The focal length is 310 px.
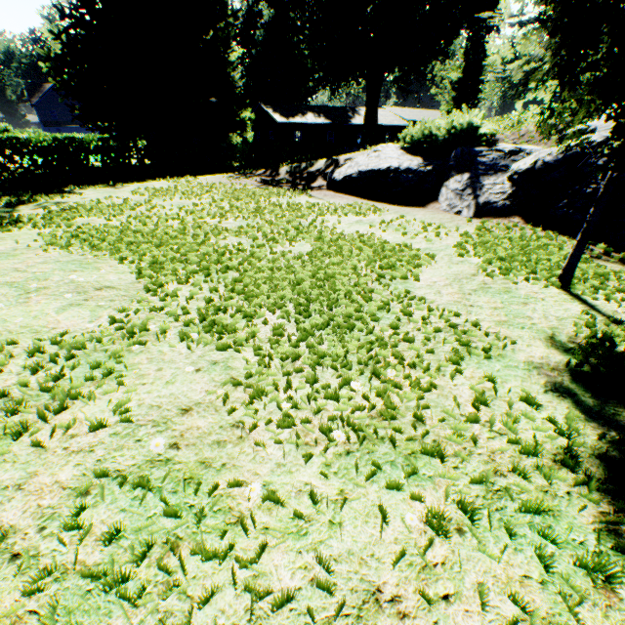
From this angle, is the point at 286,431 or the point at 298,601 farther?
the point at 286,431

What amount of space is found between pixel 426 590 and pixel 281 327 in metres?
2.16

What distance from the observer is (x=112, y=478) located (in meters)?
1.73

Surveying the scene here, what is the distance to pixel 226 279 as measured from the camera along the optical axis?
414 centimetres

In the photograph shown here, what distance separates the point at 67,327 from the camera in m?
3.06

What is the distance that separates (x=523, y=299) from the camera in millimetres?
3752

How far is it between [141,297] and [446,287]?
12.3 feet

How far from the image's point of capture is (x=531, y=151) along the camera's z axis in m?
7.43

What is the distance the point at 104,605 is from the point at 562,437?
2619 millimetres

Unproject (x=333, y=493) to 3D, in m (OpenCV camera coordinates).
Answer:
(0.12, 0.99, 1.71)

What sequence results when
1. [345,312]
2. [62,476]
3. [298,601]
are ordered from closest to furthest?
[298,601], [62,476], [345,312]

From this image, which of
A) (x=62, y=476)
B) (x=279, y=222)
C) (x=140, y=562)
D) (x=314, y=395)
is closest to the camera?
(x=140, y=562)

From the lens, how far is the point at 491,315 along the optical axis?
3400mm

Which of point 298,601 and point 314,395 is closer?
point 298,601

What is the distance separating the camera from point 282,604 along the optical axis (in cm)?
128

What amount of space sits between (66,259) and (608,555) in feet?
20.1

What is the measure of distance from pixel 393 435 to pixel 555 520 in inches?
34.8

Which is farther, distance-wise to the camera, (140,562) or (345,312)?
(345,312)

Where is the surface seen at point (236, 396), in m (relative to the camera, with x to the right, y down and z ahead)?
(-0.56, 0.63, 2.32)

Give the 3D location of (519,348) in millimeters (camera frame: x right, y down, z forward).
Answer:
(1913, 330, 2895)

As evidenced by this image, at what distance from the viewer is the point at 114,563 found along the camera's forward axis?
1.33 meters

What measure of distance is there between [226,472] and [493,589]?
1385 millimetres

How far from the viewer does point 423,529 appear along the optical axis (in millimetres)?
1561
